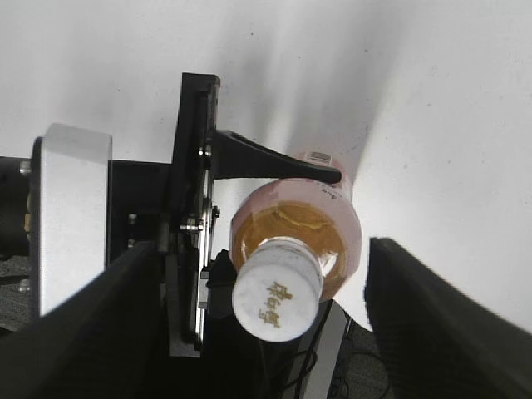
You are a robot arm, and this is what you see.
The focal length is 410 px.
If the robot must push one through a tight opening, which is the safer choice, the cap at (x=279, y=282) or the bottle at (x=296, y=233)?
The cap
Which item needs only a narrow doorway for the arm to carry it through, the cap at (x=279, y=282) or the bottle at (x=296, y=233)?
The cap
